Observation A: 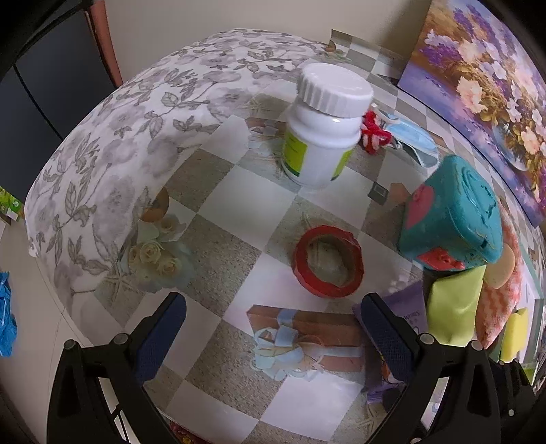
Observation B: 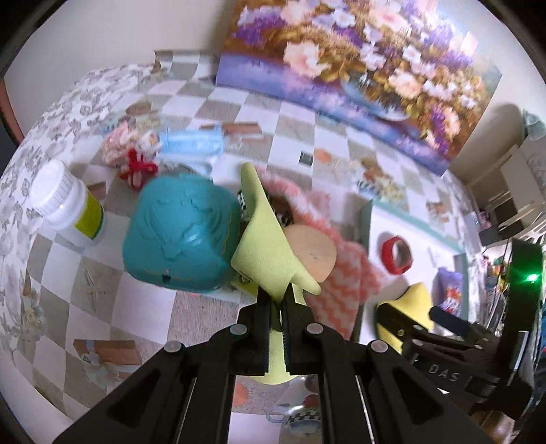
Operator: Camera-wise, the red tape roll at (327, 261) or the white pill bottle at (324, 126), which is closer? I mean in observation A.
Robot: The white pill bottle.
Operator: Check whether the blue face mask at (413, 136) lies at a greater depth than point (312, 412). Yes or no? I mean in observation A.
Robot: Yes.
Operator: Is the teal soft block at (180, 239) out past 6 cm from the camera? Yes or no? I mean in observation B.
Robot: Yes.
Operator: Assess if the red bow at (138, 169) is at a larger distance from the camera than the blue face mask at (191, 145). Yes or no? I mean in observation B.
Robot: No.
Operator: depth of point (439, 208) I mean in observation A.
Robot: 11.6 cm.
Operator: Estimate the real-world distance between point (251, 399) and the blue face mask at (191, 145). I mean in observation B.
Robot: 30.5 cm.
